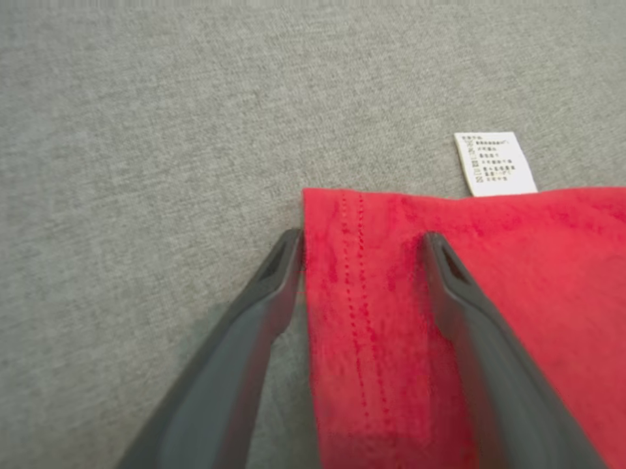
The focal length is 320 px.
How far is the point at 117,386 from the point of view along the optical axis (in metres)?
0.09

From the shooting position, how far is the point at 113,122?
10.3cm

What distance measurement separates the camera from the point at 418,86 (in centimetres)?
12.1

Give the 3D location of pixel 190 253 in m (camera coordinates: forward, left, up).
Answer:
(0.095, 0.034, -0.005)

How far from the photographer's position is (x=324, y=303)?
0.09 meters

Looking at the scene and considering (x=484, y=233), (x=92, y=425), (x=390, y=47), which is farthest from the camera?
(x=390, y=47)

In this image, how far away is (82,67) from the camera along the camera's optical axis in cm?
10.7

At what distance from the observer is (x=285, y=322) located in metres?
0.09

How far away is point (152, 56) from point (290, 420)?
12.3cm

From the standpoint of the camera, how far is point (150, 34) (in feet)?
0.37

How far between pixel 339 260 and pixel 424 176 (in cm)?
4.6

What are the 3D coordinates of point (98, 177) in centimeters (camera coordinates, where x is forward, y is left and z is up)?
(9.8, 6.1, 1.7)

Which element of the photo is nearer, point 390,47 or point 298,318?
point 298,318

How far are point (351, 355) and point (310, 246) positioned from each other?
1.31 inches

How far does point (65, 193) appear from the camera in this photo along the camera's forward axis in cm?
9.5

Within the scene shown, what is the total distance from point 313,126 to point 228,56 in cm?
4.0

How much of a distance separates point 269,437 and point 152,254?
0.06m

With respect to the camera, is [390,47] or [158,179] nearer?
[158,179]

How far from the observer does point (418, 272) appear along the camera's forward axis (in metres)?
0.10

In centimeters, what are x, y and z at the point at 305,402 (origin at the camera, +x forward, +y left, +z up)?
(8.9, 0.2, -4.6)

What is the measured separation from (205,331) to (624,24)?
10.94 inches

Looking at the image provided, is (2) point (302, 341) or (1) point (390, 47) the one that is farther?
(1) point (390, 47)

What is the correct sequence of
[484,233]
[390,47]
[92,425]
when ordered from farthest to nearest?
[390,47] > [484,233] > [92,425]
